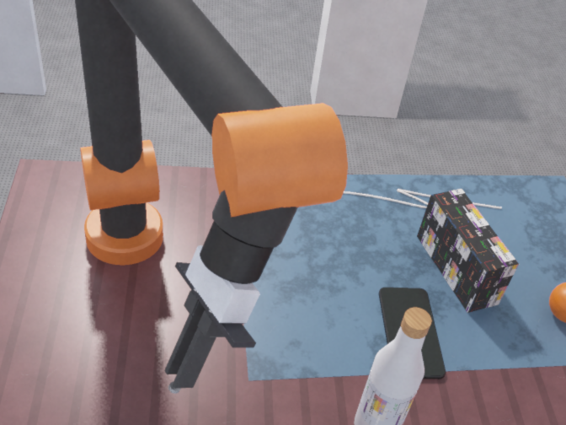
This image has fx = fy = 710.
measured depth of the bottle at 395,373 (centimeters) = 80
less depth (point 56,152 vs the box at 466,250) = box at 466,250
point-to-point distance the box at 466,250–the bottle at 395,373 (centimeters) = 31
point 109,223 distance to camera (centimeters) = 105
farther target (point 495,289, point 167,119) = point 167,119
